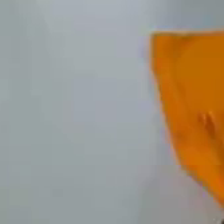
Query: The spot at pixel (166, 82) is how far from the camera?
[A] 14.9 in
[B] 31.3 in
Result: [A]
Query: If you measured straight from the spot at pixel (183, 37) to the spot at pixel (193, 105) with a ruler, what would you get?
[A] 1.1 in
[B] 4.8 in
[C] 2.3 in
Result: [B]
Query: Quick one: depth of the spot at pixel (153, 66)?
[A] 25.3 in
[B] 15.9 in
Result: [B]
